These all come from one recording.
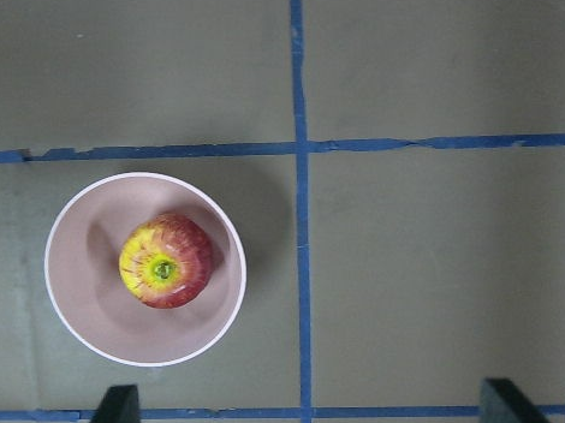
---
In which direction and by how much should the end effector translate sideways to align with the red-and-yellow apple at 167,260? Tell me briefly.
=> Roughly 3 inches to the left.
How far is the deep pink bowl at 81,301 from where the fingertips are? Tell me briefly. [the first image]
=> Around 13 inches to the deep pink bowl at 81,301.
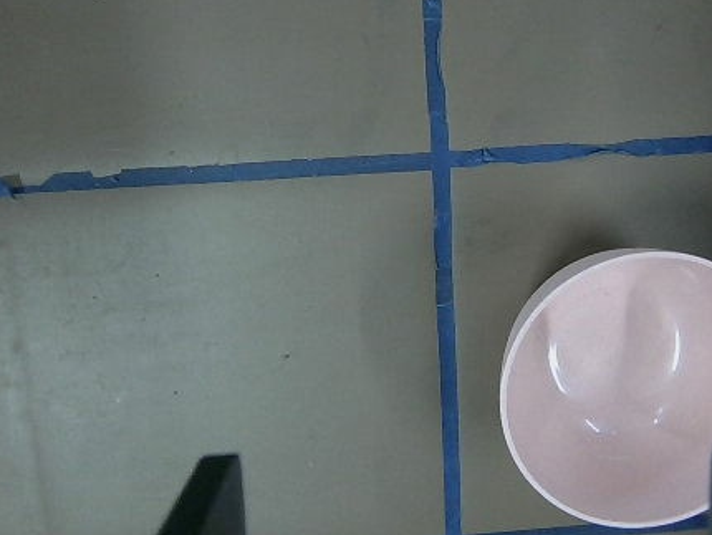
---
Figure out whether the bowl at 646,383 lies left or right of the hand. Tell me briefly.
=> Right, judging by the image.
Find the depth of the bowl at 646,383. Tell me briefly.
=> 18 inches or so.
